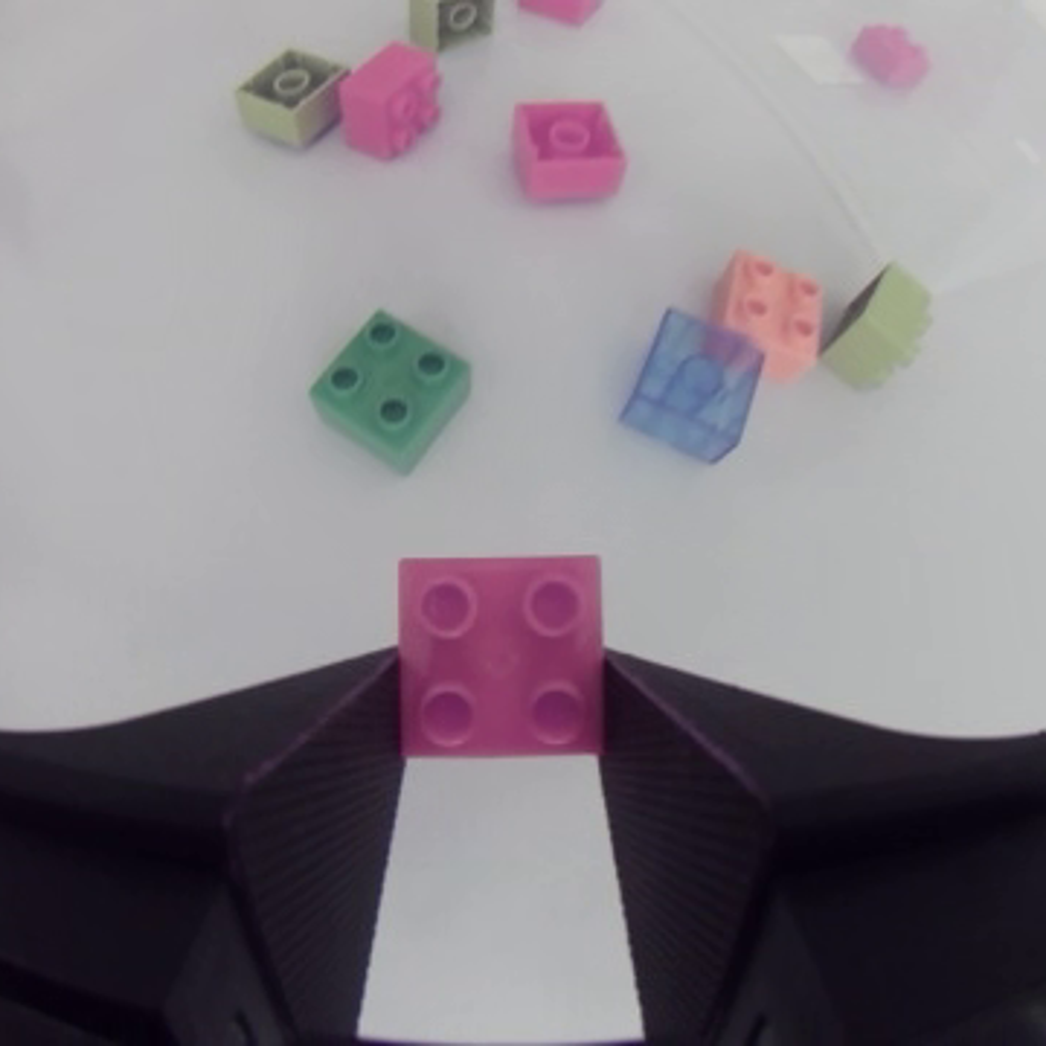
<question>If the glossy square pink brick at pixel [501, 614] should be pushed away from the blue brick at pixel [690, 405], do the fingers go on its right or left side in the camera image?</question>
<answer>right</answer>
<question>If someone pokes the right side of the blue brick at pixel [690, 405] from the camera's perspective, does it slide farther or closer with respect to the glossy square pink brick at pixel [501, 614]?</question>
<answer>closer</answer>
